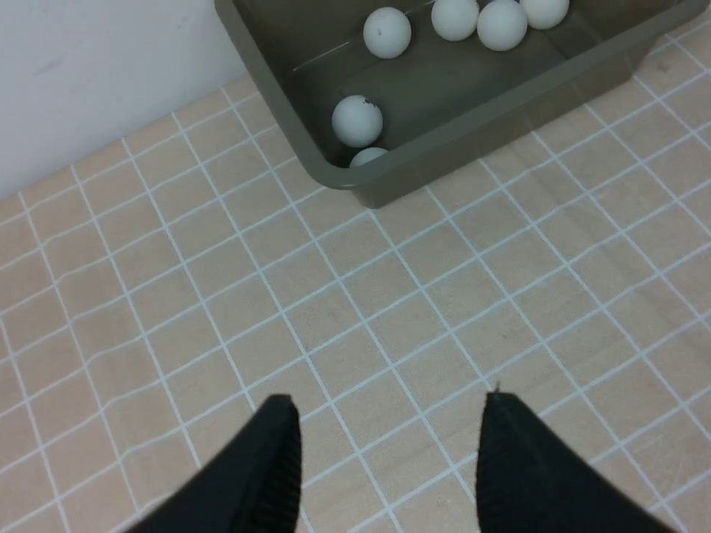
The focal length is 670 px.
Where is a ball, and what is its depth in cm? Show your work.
Position in the image: (386, 24)
Edge pixels: (363, 33), (411, 33)
Apparent span = 411 - 363 = 48 px
Real span ≈ 4.0 cm
Depth = focal length * real span / apparent span = 670 * 4.0 / 48 = 55.8 cm
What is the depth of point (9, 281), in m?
0.530
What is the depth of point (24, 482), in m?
0.457
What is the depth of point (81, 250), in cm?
53.4
